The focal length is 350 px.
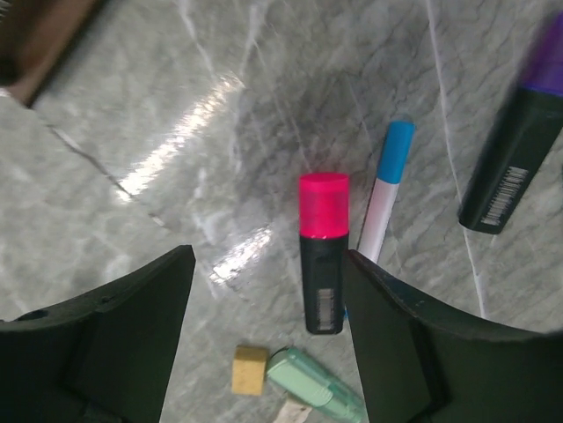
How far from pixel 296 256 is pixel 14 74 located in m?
0.17

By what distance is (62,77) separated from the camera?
0.17 meters

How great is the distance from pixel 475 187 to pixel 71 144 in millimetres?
221

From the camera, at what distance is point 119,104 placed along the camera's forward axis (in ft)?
0.59

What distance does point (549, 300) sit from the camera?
216 mm

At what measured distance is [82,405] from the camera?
2.86 inches

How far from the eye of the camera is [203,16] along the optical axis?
16.1cm

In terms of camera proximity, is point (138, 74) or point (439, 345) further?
point (138, 74)

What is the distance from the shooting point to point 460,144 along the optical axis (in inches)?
7.07

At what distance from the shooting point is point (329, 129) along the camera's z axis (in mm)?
179

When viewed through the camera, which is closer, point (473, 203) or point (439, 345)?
point (439, 345)

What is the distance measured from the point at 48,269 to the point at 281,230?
0.15 metres

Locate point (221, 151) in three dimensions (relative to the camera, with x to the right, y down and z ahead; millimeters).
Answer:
(-32, -34, 186)

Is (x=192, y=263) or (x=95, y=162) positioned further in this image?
(x=95, y=162)

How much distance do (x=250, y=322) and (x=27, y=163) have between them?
0.539 feet

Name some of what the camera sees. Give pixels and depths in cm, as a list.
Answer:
- pink-capped marker (322, 256): 18.9 cm
- blue-capped pen (385, 189): 18.3 cm

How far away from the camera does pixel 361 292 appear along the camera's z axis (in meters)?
0.12

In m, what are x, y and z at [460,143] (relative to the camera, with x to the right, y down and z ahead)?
(0.095, -0.037, 0.179)
